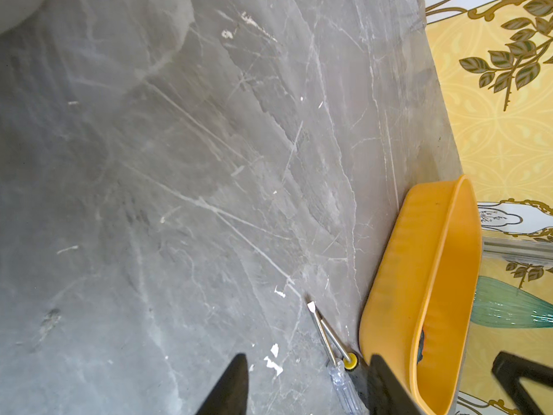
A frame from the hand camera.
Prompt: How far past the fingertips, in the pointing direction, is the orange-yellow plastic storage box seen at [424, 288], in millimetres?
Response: Roughly 142 millimetres ahead of the tips.

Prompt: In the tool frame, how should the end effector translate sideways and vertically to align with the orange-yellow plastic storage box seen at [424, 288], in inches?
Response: Shift 4.4 inches to the right and 3.6 inches down.

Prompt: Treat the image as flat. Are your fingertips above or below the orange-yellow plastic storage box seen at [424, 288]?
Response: The fingertips appear below the orange-yellow plastic storage box seen at [424, 288] in the image.

